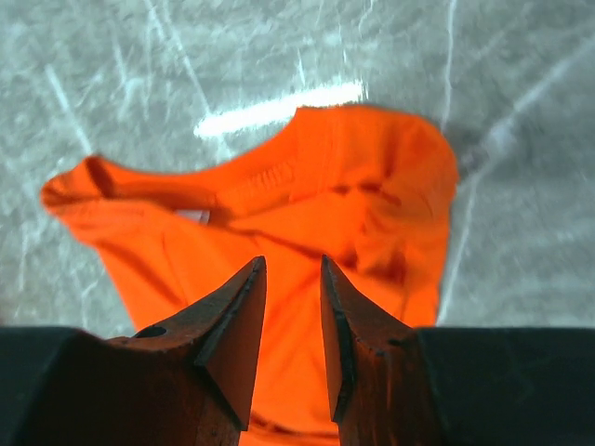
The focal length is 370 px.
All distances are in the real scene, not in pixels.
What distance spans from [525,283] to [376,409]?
187 millimetres

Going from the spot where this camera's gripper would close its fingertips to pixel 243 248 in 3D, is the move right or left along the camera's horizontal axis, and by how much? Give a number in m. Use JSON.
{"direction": "left", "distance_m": 0.033}

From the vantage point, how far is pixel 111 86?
0.784 feet

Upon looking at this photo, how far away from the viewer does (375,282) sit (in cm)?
19.7

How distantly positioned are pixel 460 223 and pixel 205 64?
6.72 inches

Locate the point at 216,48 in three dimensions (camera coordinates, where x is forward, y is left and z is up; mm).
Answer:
(207, 51, 99)

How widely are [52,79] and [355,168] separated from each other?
22.4cm

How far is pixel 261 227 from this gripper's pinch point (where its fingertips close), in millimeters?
78

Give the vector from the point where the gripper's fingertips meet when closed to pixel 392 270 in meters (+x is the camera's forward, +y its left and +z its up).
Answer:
(0.052, -0.054, -0.009)

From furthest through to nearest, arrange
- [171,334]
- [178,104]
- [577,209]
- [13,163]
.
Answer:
[13,163] → [178,104] → [577,209] → [171,334]

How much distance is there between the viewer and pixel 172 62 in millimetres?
219

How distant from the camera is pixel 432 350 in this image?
0.032 metres

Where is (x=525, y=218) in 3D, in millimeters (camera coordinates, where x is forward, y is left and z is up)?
(186, -113, 1)

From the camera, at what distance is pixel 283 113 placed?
208 millimetres

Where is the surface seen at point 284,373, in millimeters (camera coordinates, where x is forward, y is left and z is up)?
(248, 14, -104)

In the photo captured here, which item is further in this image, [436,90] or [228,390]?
[436,90]

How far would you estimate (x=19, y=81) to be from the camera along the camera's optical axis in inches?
10.34

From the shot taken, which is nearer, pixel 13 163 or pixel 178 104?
pixel 178 104

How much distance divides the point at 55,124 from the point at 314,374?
25.9cm

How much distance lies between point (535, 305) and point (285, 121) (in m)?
0.173

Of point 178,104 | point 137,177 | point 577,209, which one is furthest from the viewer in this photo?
point 137,177

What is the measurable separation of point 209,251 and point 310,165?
8.6 centimetres

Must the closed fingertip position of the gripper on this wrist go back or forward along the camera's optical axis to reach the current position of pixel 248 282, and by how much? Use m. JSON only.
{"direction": "back", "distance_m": 0.037}

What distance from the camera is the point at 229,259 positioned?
0.231 metres

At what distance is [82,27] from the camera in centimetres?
23.0

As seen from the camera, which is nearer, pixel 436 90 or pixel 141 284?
pixel 436 90

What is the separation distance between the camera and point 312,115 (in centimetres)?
19.5
